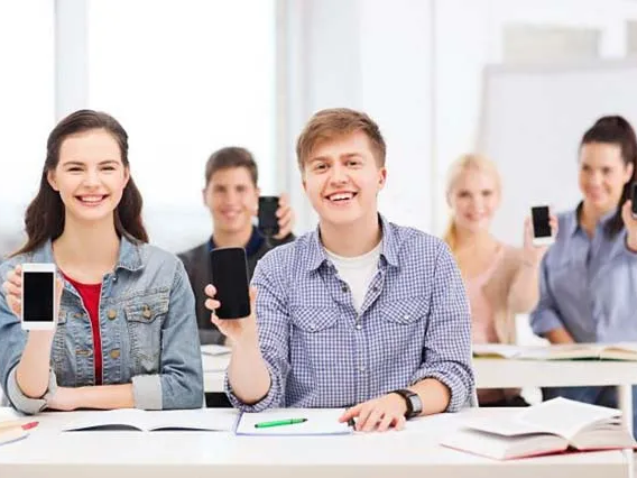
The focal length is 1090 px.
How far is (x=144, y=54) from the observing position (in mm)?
4945

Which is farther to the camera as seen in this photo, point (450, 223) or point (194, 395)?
point (450, 223)

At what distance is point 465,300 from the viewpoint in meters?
2.44

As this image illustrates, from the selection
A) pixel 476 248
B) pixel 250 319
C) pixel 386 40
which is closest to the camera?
pixel 250 319

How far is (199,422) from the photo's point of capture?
218 centimetres

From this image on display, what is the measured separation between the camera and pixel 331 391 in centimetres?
240

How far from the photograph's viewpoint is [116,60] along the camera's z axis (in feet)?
15.8

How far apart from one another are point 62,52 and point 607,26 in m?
2.81

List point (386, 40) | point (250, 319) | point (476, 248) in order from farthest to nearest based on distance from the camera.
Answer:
point (386, 40) → point (476, 248) → point (250, 319)

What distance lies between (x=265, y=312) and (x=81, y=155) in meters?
0.57

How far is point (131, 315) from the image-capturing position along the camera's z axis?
8.21ft

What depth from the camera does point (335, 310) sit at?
2.42 metres

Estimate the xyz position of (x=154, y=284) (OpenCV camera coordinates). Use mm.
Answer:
(-383, 106, 2537)

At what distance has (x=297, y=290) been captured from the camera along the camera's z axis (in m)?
2.45

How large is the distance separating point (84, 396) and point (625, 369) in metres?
1.67

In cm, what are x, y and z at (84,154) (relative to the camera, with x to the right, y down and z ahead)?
(-54, -20, 252)

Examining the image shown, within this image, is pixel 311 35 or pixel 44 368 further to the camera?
pixel 311 35

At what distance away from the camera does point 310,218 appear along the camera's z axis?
5.32 meters

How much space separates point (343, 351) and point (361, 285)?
16 cm

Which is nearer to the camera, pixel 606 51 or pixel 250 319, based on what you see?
pixel 250 319

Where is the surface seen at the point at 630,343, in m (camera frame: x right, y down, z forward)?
(1.05, 0.35, 3.68)

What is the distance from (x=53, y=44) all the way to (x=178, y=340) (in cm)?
243

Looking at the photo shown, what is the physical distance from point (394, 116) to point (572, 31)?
1163 mm
